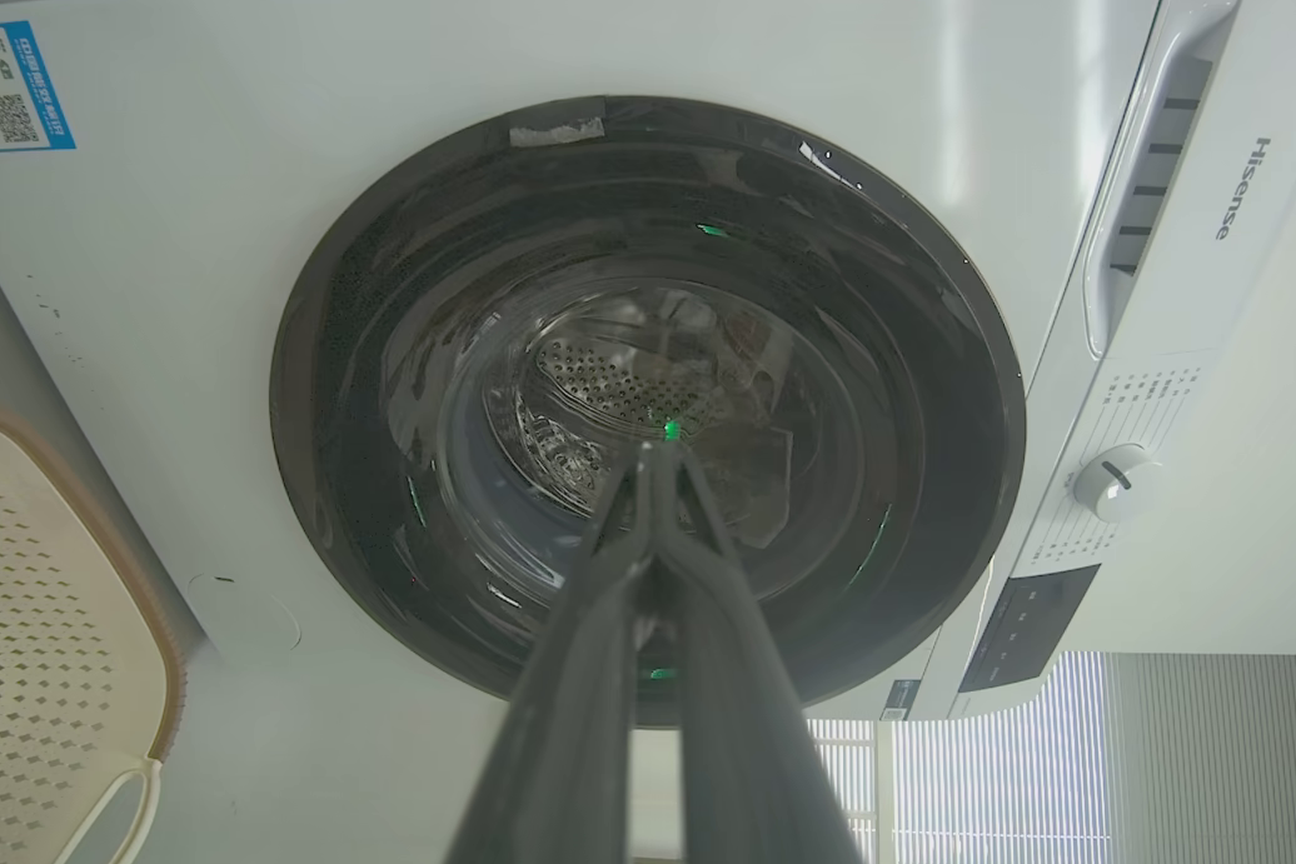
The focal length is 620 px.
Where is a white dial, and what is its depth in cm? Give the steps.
Position in the image: (1117, 480)
Edges: (1093, 513), (1146, 453)
Apparent size = sqrt((1146 - 1093)**2 + (513 - 453)**2) = 80 px
Physical size ~ 5.5 cm
Depth = focal length * physical size / apparent size = 620 * 5.5 / 80 = 42.6 cm
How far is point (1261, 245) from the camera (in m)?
0.361
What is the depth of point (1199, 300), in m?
0.380
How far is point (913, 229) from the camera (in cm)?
33.1
